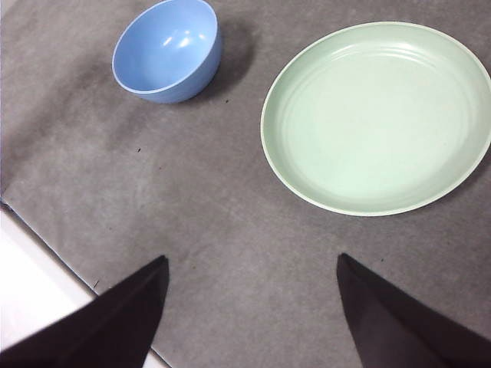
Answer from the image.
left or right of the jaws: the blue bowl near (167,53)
Left
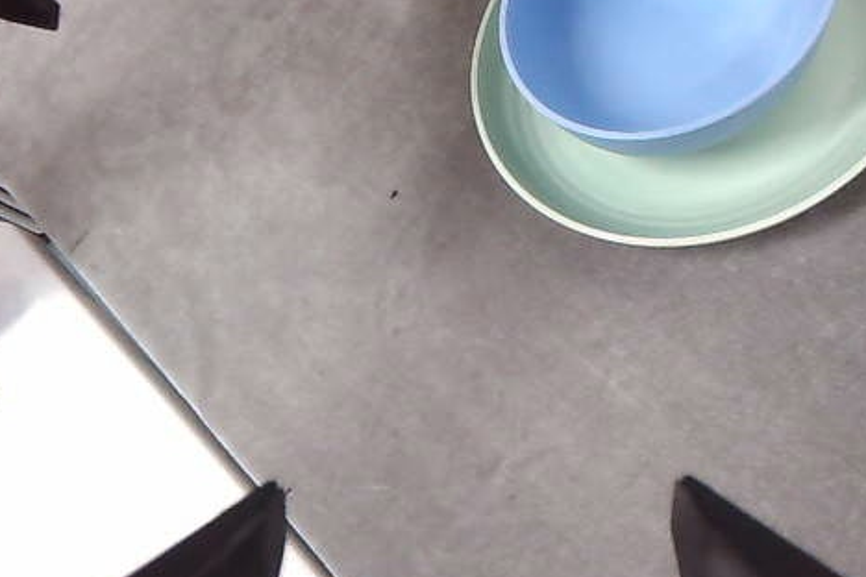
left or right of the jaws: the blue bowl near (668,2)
Right
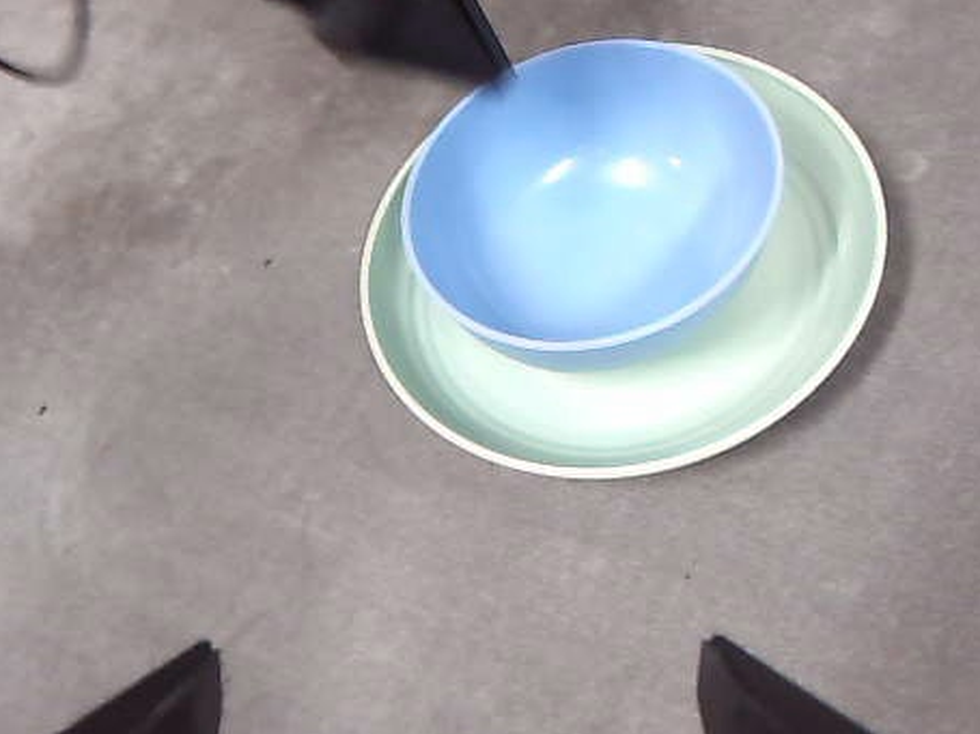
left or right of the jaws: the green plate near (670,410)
Right
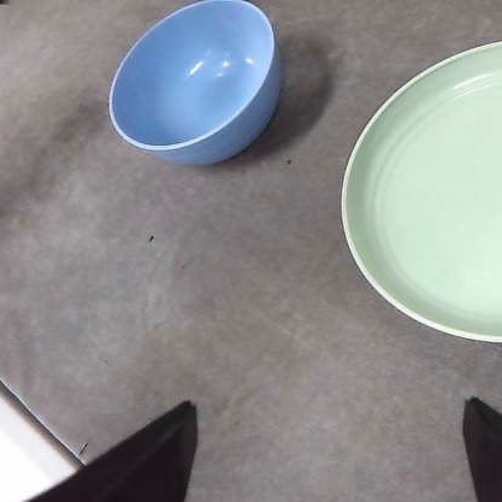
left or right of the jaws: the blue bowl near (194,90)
Left
